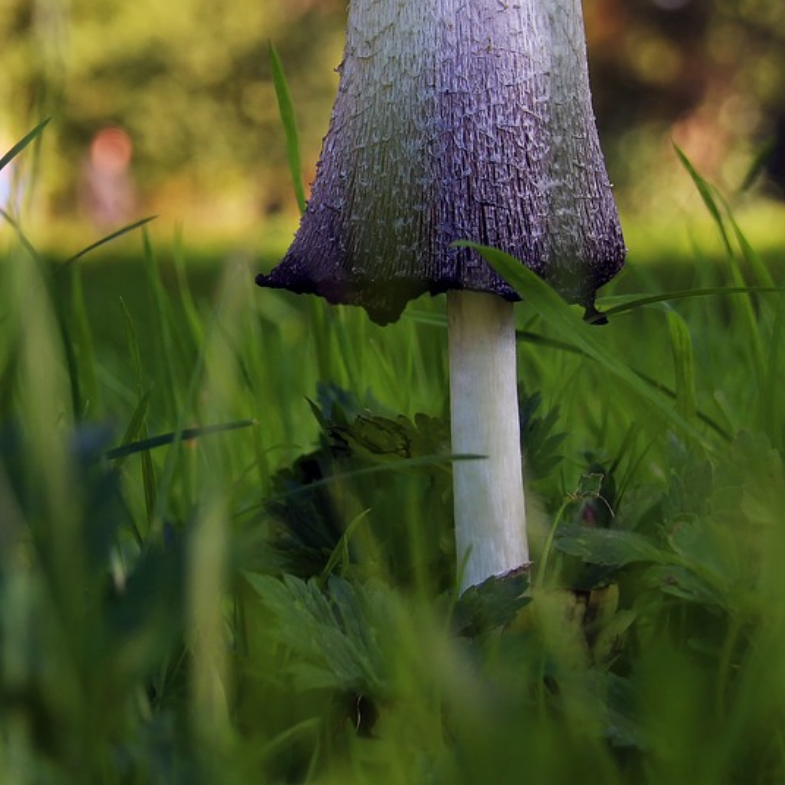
Determine the distance from the mushroom stem near x=485, y=435 to the mushroom near x=460, y=139. Reply in plain English.
Answer:
That's roughly 5.3 centimetres.
What is the direct line distance between the spot at x=409, y=227 and the spot at x=520, y=41? Reply in plain English.
Answer:
It comes to 3.9 centimetres.
What depth would a depth sensor at the camera report for the mushroom near x=460, y=139? Reply in plain English.
Answer:
About 36.8 centimetres.
What is the distance between the camera and the spot at x=409, y=227? Reply in plain English.
Answer:
Maybe 36.8 centimetres.
I'd like the distance from the camera to the spot at x=425, y=242. Reply in plain English.
Answer:
Close to 36.7 centimetres.
Find out if the mushroom stem near x=485, y=435 is farther than 60 centimetres from the camera
Answer:
no
How far off is the spot at x=425, y=242 from the spot at x=478, y=444? Reply in plain English.
Answer:
The distance is about 3.7 centimetres.
